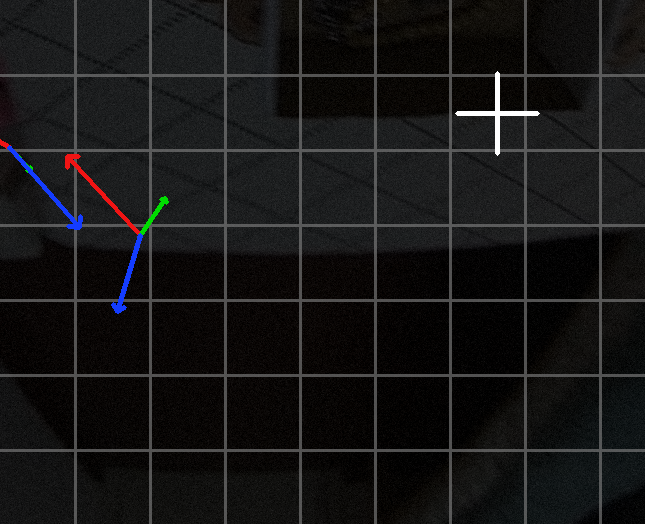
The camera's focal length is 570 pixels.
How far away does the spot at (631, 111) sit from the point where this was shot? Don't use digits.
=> Thirty-eight centimetres
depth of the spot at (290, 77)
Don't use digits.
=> Twenty-eight centimetres
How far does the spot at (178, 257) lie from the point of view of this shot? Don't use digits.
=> One hundred twelve centimetres
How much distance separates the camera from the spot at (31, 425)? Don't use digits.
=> One hundred forty-six centimetres
